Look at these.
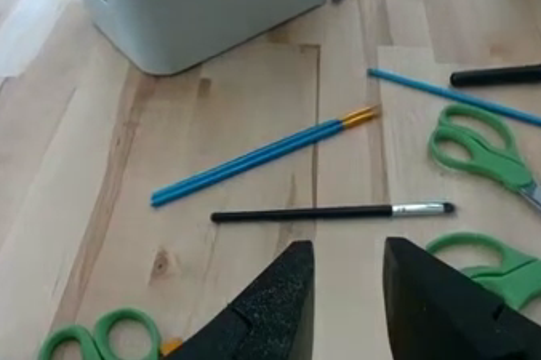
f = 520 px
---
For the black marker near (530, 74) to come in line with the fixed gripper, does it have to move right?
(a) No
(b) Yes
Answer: (a) No
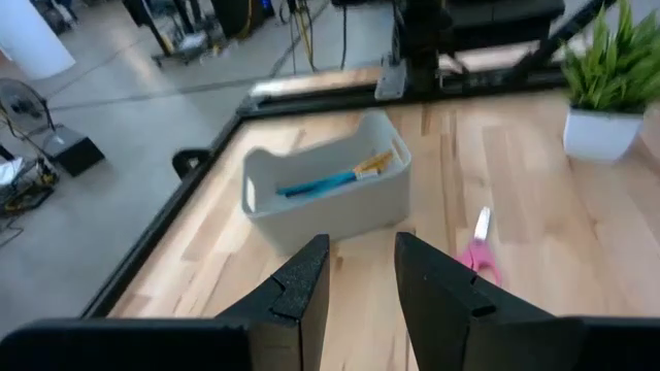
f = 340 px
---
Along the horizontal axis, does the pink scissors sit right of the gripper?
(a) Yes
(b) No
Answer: (a) Yes
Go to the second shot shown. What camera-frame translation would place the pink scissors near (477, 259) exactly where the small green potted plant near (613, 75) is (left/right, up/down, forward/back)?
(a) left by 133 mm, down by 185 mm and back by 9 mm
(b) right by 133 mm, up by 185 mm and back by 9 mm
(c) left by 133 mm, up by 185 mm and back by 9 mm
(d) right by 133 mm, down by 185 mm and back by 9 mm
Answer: (b) right by 133 mm, up by 185 mm and back by 9 mm
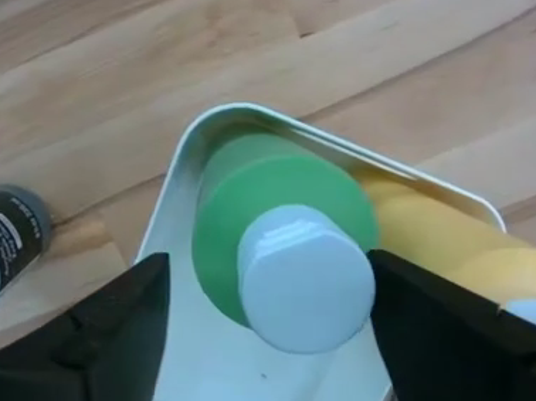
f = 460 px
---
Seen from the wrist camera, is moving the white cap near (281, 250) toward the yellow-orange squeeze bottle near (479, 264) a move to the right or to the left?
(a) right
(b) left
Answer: (a) right
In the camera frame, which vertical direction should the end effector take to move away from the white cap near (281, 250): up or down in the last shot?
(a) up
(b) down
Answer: (b) down
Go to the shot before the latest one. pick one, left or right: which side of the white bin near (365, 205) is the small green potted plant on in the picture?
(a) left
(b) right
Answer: (b) right
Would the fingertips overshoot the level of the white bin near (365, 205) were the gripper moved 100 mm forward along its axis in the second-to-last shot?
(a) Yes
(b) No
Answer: (b) No
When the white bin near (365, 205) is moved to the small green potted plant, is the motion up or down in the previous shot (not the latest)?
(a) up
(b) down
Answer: (a) up
